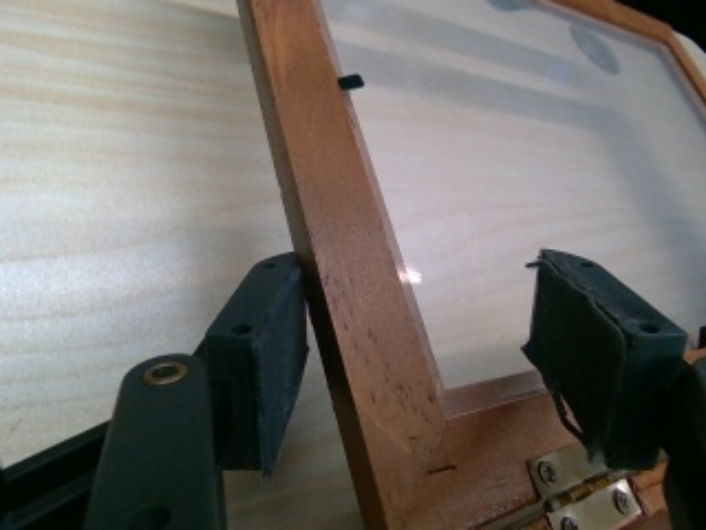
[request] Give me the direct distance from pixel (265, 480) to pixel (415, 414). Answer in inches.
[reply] The distance is about 2.1 in.
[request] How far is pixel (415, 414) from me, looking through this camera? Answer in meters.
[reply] 0.077 m.
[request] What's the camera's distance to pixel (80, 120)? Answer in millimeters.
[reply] 136 mm.
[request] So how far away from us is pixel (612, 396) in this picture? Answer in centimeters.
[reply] Somewhere near 7.0 cm.
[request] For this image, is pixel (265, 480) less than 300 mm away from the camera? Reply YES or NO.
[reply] YES
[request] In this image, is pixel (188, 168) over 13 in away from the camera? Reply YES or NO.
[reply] NO
